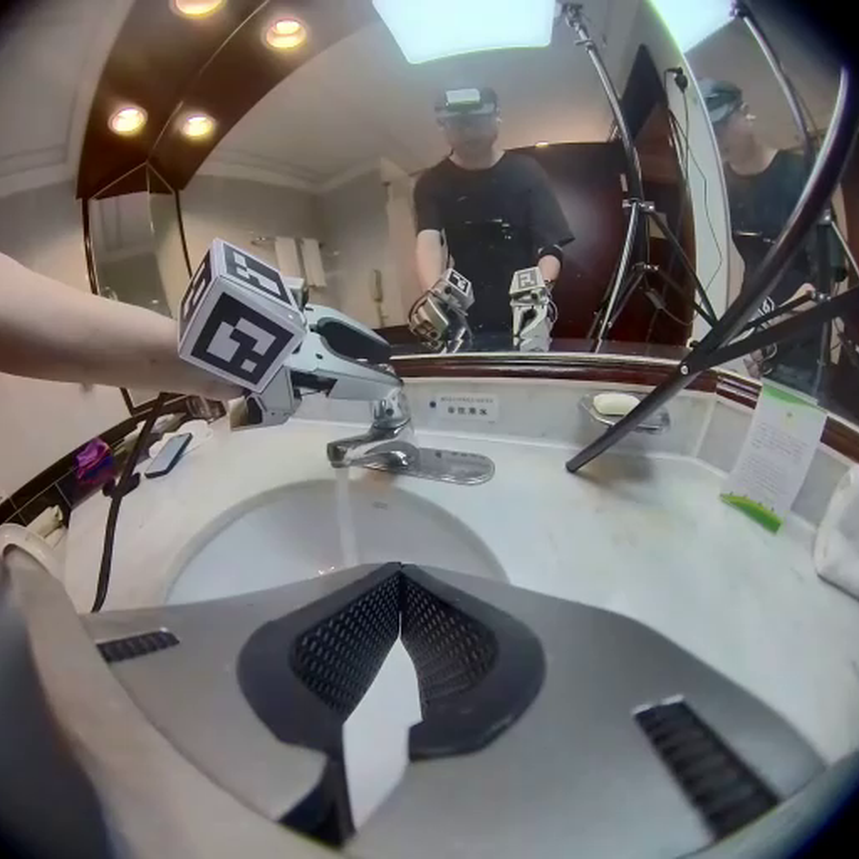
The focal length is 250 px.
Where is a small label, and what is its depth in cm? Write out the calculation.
Position in the image: (458, 406)
Opposite edges: (432, 408), (497, 408)
Span in pixels = 497 - 432 = 65 px
Real span ≈ 10.5 cm
Depth = focal length × real span / span in pixels = 250 × 10.5 / 65 = 40.4 cm
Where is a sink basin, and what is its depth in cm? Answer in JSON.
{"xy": [284, 537], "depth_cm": 30.9}
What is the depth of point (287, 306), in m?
0.150
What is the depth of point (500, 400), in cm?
35.8
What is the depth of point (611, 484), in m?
0.257
